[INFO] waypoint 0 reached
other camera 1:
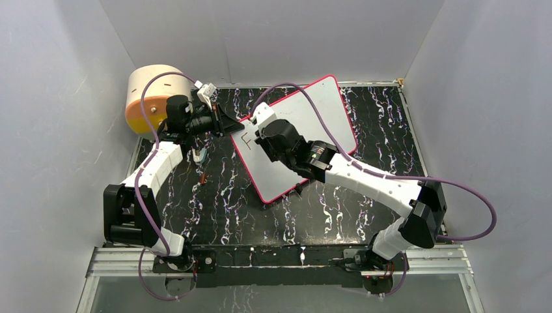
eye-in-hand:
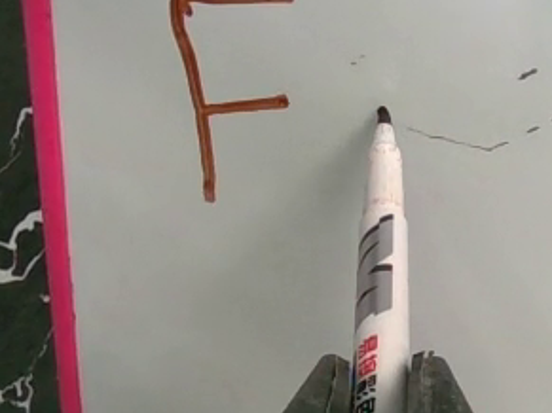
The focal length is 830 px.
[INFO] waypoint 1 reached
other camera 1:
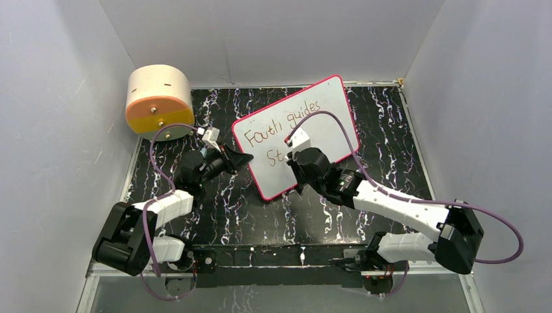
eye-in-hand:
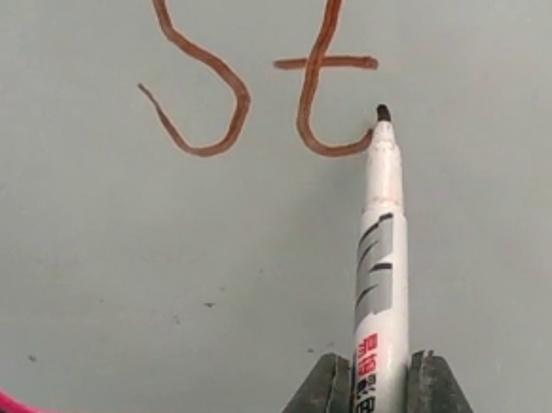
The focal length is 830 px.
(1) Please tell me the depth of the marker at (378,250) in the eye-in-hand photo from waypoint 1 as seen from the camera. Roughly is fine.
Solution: Somewhere near 6 in.
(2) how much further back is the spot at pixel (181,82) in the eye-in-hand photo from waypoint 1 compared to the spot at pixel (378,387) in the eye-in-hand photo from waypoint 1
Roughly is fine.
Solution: The gap is 3 in.
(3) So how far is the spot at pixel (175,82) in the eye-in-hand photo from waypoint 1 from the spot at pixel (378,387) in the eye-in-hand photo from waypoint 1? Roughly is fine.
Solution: It's about 4 in.
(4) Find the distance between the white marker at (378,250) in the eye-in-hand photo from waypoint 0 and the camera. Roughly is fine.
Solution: It's 6 in away.
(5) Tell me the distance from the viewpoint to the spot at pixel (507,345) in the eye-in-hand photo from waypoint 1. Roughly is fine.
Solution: Around 10 in.
